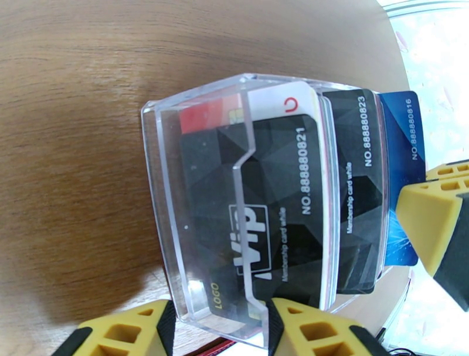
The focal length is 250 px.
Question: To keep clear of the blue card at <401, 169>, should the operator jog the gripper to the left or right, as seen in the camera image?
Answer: Left

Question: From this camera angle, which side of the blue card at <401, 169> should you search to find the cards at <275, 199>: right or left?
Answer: Left

